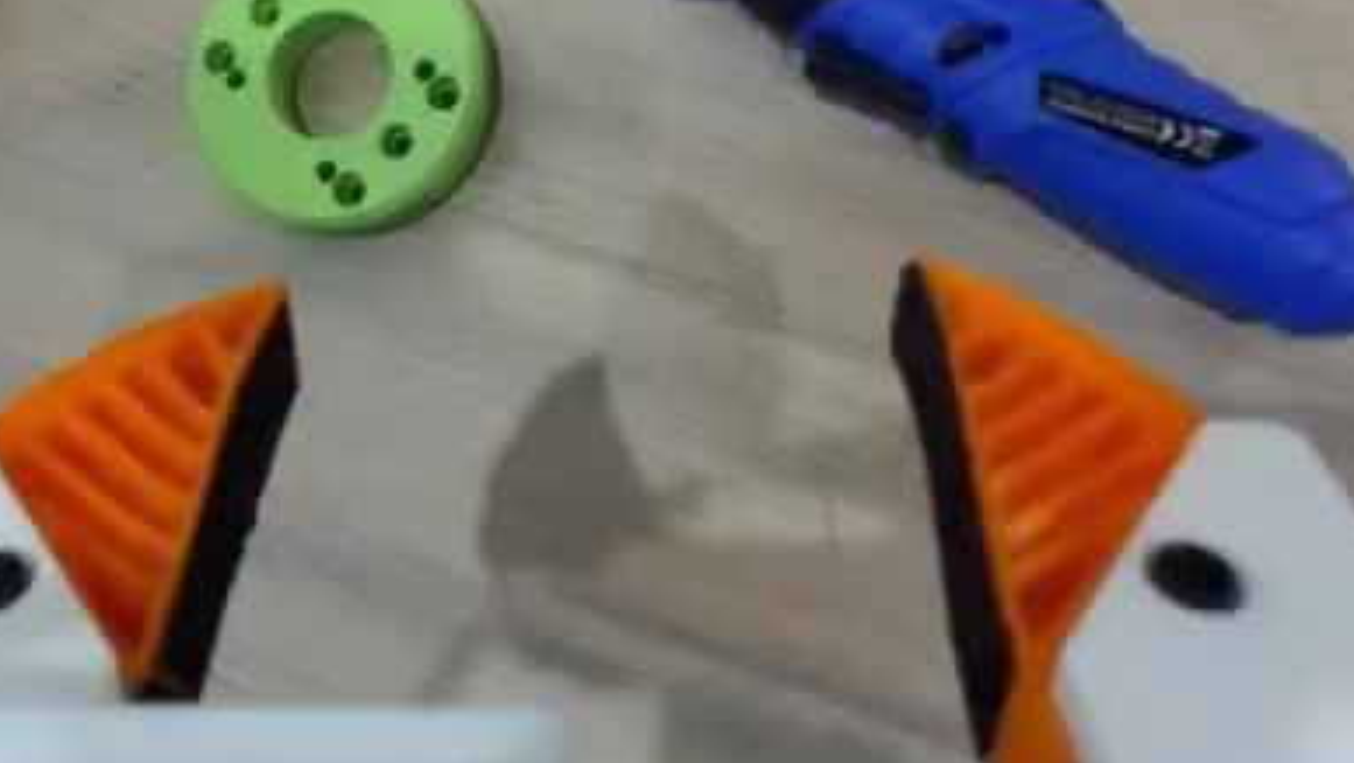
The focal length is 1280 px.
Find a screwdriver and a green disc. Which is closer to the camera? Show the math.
Screwdriver: at (981, 54), depth ~ 32.1 cm
Green disc: at (351, 183), depth ~ 37.0 cm
Compare the depths: 32.1 < 37.0
Closer to the camera: screwdriver
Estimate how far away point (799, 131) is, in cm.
36.7
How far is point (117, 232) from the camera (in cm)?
39.6
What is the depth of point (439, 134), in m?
0.363
